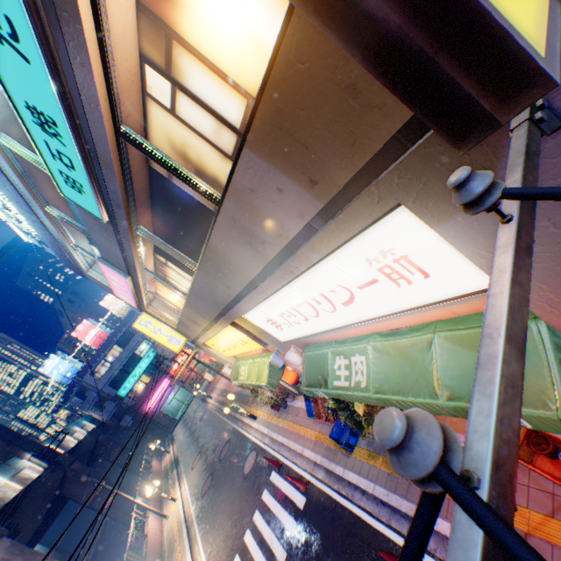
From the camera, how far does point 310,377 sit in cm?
669

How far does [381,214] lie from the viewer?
2.50m

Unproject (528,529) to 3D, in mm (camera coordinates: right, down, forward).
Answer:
(3969, 3983, 4496)

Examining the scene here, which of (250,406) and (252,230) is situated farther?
(250,406)

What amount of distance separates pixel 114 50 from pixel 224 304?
4919mm

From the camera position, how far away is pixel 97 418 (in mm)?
46281

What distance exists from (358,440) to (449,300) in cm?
739

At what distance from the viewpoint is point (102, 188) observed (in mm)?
4758

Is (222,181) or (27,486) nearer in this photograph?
(222,181)

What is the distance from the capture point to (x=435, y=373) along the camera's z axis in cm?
357

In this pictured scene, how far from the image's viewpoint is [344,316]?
464 centimetres

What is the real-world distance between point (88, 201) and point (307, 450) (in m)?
10.7

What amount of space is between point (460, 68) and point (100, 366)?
169 feet

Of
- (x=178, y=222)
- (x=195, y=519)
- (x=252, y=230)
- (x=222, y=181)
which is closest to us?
(x=252, y=230)

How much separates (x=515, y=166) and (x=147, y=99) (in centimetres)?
401

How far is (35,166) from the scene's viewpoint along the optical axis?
6691 millimetres

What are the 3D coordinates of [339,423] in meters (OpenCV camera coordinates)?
(2.04, 4.94, 9.66)

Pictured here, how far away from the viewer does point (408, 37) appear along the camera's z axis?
870mm

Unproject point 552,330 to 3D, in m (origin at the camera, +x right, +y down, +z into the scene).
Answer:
(2.55, 0.47, 2.62)

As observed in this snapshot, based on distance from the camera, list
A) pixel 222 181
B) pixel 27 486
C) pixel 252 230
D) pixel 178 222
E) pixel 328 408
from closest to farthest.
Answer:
pixel 252 230, pixel 222 181, pixel 178 222, pixel 328 408, pixel 27 486

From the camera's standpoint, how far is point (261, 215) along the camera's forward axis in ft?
10.9

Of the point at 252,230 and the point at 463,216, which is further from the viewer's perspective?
the point at 252,230

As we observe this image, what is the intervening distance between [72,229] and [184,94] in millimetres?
8698
